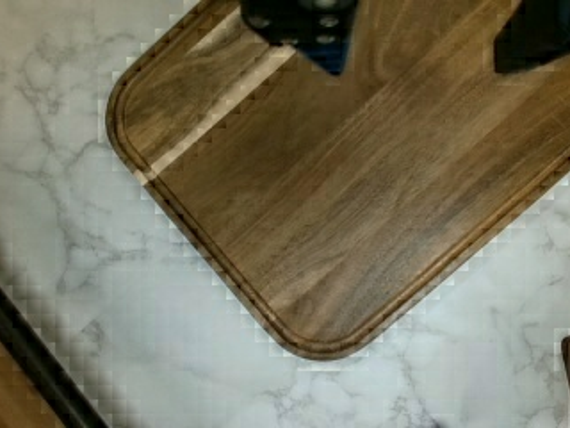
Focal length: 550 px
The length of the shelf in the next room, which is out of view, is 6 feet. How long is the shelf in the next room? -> 6 feet
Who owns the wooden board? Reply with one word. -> Unknown
Camera-to-point at pixel (8, 330) range? Roughly is fine. -> 41 cm
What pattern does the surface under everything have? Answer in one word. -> Marble
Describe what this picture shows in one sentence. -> A brown wooden board with rounded corners and a groove along its edge lies on a white and grey marble-patterned surface, with dark gripper parts at the top of the view.
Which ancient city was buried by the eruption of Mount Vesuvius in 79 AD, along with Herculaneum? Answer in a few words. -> Pompeii
